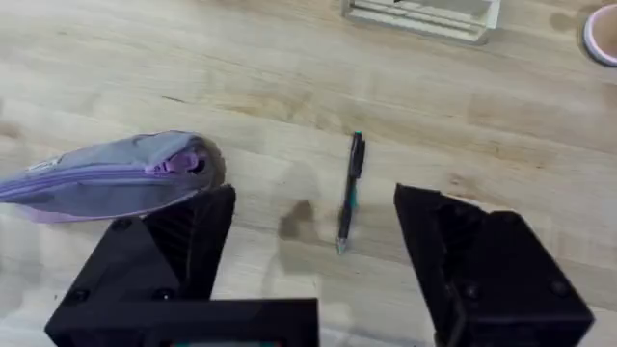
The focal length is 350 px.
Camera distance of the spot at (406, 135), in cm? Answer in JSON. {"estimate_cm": 43.4}
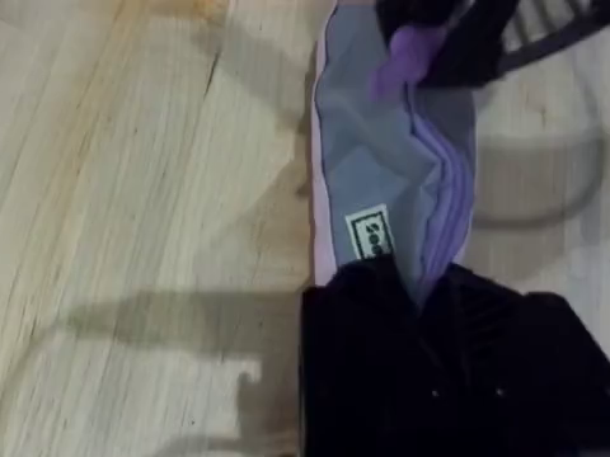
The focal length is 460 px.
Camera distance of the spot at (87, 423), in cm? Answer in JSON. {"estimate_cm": 22.7}
